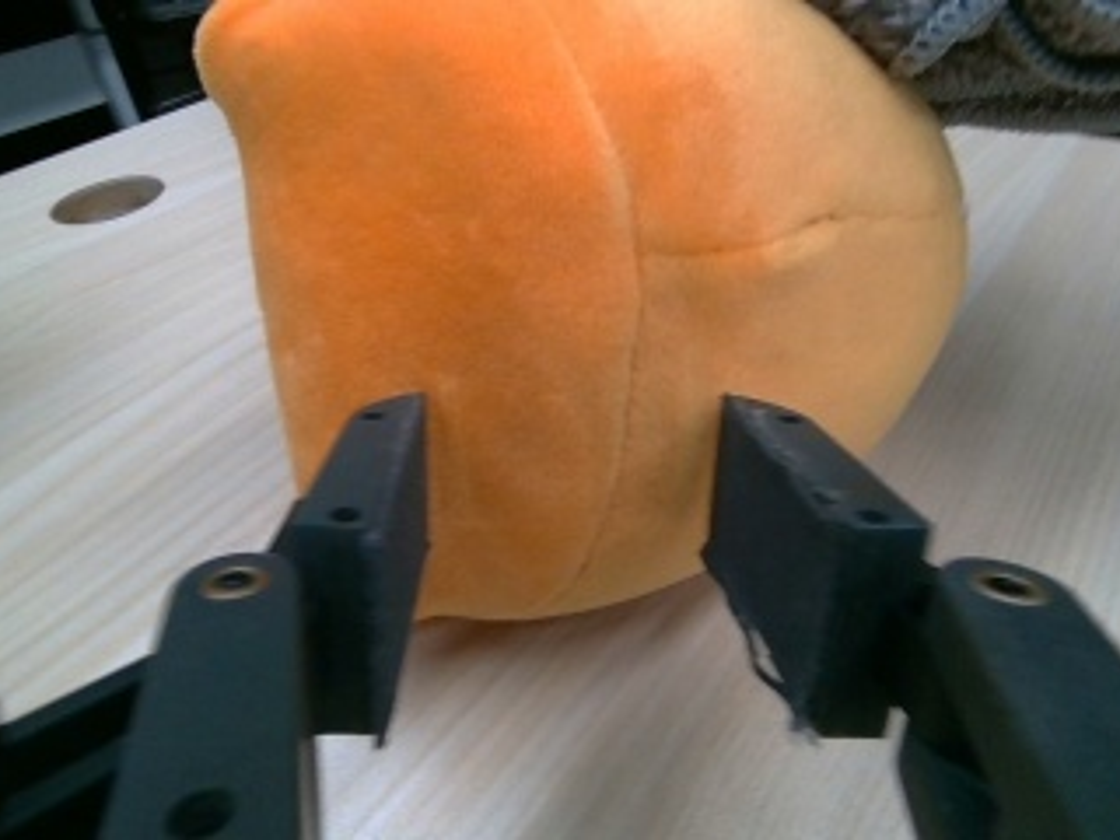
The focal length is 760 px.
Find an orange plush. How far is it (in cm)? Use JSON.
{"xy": [603, 201], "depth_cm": 11.1}
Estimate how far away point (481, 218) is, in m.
0.115
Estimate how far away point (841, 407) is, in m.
0.125
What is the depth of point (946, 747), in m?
0.066
